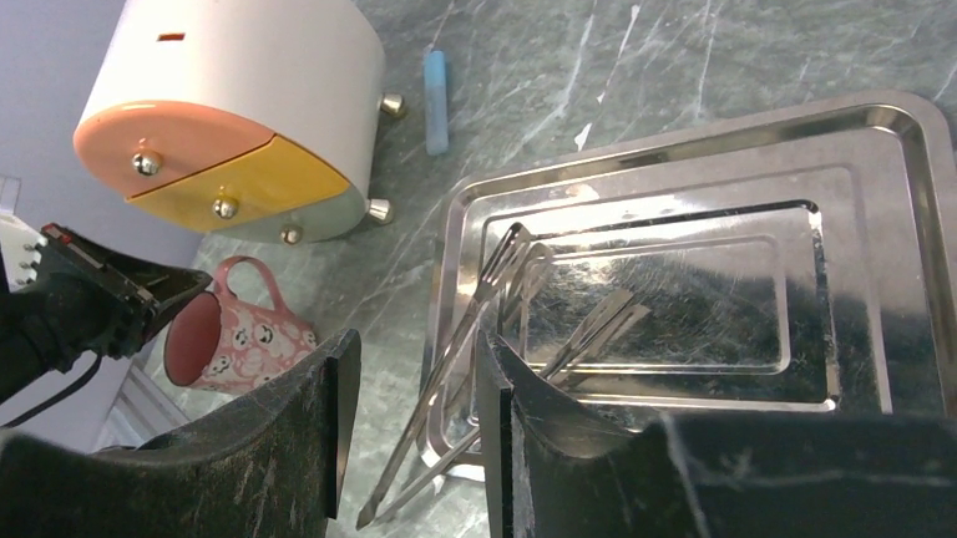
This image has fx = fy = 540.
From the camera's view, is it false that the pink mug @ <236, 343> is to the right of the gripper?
yes
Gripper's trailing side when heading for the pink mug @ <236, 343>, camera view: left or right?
right
